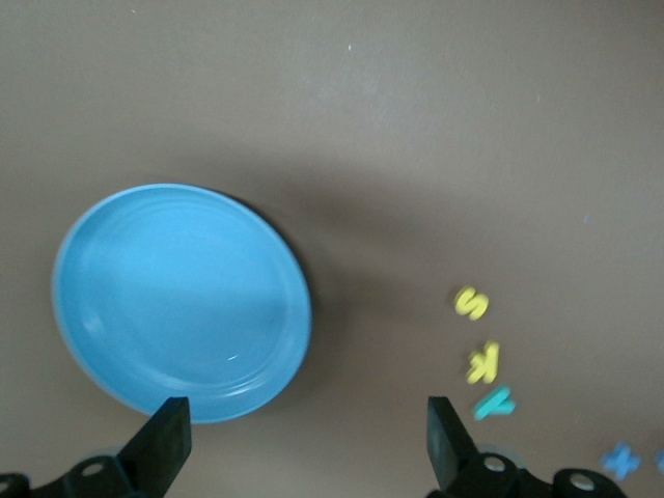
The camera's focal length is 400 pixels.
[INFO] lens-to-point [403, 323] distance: 13 in
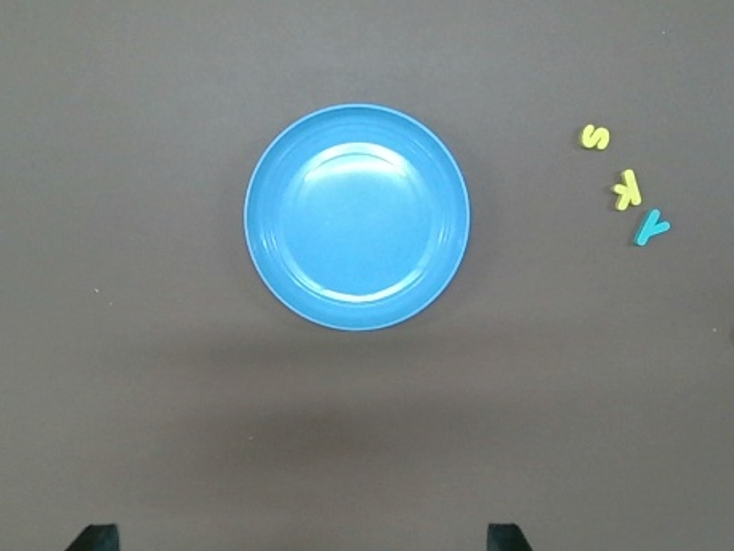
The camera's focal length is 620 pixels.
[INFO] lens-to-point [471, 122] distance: 22 in
